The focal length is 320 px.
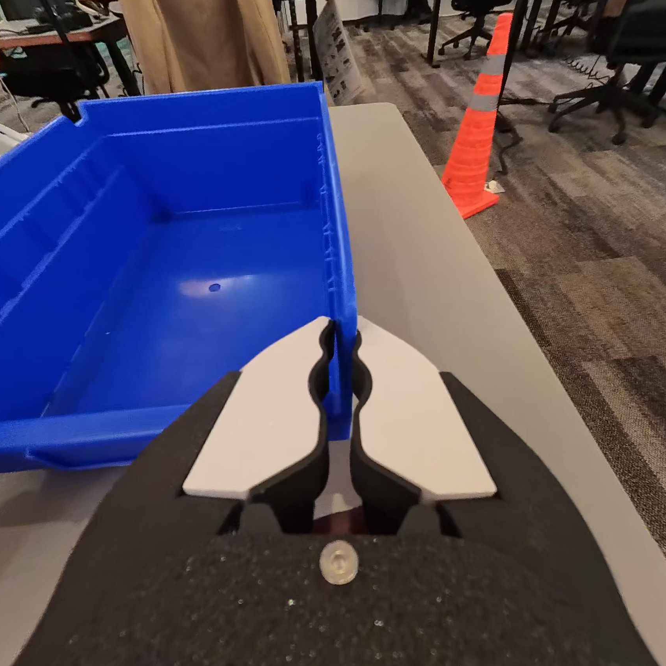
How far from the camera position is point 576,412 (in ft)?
0.582

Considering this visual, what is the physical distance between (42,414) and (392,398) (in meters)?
0.236

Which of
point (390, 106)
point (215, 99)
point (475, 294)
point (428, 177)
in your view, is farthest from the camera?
point (390, 106)

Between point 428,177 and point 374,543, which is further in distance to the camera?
point 428,177

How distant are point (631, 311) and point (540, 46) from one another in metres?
3.938

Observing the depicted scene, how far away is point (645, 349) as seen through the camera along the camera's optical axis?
102.9cm

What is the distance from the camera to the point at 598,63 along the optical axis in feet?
9.647

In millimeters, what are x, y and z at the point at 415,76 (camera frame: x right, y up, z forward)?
(823, 2528, 3211)

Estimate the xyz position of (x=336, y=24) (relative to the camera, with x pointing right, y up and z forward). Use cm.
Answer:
(2.2, 166.4, 178.0)

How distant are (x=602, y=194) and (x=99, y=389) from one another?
2249mm

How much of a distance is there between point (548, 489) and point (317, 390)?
62 mm

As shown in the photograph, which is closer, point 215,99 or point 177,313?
point 177,313

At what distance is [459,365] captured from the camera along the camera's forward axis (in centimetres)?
20.8

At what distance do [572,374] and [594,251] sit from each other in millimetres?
716

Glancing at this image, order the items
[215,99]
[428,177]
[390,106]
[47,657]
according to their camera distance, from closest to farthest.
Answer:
[47,657]
[215,99]
[428,177]
[390,106]

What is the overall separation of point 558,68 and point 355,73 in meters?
2.589

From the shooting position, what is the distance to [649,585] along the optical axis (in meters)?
0.127

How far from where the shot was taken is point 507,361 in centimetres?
20.6

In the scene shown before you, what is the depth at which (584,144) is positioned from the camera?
202.4 centimetres

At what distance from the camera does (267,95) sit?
0.288m

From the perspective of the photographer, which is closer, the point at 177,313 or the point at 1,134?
the point at 177,313

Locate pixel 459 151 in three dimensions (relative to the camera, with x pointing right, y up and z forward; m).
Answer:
(0.587, 0.833, 1.479)

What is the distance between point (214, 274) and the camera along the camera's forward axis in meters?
0.286
